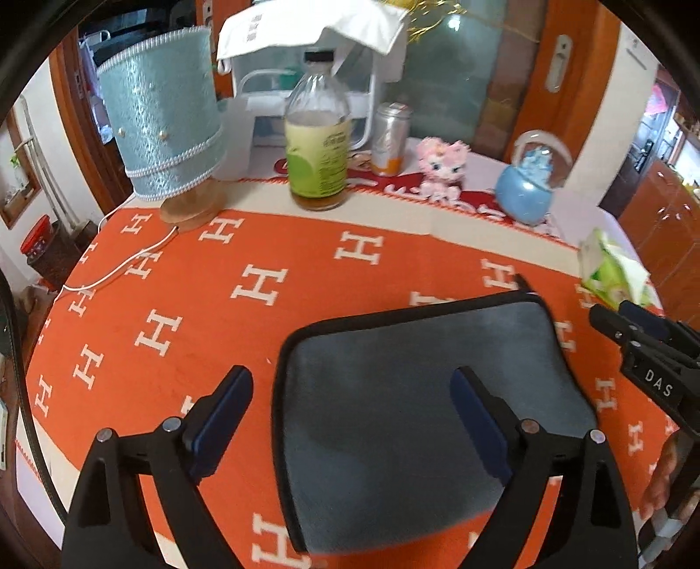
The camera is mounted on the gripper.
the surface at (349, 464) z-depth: 163 millimeters
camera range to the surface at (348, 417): 185 millimeters
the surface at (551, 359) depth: 213 millimeters
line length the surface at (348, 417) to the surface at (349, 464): 36 millimeters
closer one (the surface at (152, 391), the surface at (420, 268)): The surface at (152, 391)
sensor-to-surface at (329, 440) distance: 173 millimeters
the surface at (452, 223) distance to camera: 333 millimeters
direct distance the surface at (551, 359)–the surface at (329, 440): 229 millimeters
